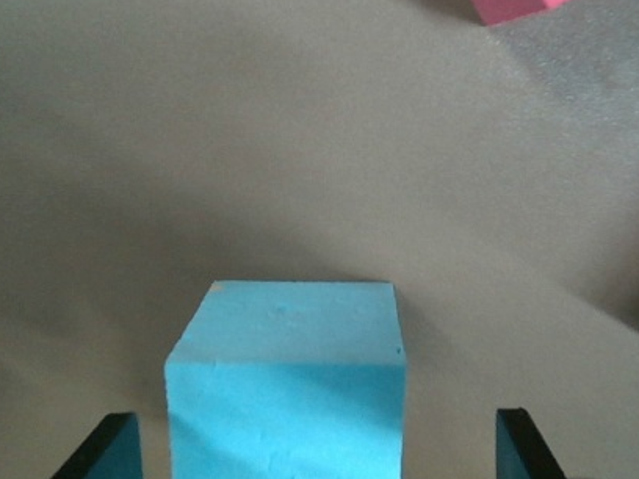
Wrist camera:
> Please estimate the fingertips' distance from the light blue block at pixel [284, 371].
0.021 m away.
